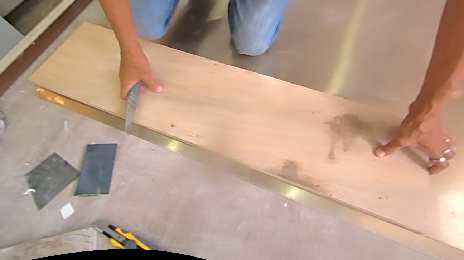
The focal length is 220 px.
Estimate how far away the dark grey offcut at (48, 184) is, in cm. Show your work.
Edge pixels: (36, 206), (77, 170)
Real size ≈ 12.2 cm
Size in the image = √((77 - 36)² + (206 - 170)²) = 55 px
Depth = focal length × real size / size in the image = 220 × 12.2 / 55 = 48.8 cm
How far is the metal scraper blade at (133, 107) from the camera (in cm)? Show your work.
Edge pixels: (138, 81), (127, 133)
Real size ≈ 12.4 cm
Size in the image = √((138 - 127)² + (133 - 81)²) = 53 px
Depth = focal length × real size / size in the image = 220 × 12.4 / 53 = 51.5 cm
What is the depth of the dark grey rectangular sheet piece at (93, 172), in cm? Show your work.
Edge pixels: (100, 143), (91, 195)
Real size ≈ 11.7 cm
Size in the image = √((100 - 91)² + (195 - 143)²) = 53 px
Depth = focal length × real size / size in the image = 220 × 11.7 / 53 = 48.6 cm
